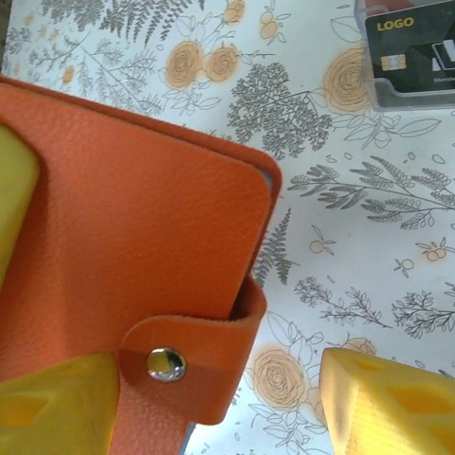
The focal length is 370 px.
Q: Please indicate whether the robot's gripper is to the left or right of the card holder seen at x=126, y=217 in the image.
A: right
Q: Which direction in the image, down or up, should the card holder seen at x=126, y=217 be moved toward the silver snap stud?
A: down
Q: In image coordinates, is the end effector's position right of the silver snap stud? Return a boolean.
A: true
